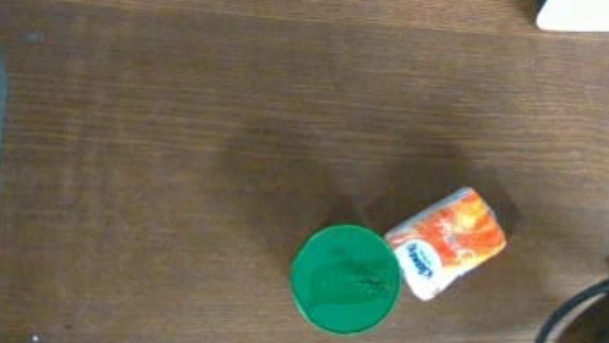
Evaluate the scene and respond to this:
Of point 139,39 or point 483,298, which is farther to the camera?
point 139,39

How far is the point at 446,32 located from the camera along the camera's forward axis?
1.445 ft

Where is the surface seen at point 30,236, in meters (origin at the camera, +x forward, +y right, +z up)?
(0.432, -0.188, -0.047)

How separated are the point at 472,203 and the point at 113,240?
25.7 centimetres

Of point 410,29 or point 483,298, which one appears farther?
point 410,29

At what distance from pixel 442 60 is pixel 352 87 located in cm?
7.3

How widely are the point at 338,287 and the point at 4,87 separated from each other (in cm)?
27.7

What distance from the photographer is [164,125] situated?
439mm

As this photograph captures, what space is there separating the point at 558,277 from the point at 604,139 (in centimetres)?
11.6

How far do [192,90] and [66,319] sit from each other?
0.18m

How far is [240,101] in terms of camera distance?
440 millimetres

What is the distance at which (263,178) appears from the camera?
43.1 cm

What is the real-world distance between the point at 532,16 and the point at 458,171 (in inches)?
5.46

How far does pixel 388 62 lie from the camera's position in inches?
17.29

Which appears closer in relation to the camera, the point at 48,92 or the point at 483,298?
the point at 483,298

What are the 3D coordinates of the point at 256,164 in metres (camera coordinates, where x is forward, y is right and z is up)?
(0.433, -0.034, 0.005)

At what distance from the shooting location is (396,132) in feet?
1.42

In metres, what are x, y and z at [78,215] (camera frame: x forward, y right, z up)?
(0.433, -0.156, -0.032)

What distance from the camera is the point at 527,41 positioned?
17.22 inches

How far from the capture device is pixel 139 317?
0.42m

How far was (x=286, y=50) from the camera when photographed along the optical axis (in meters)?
0.44
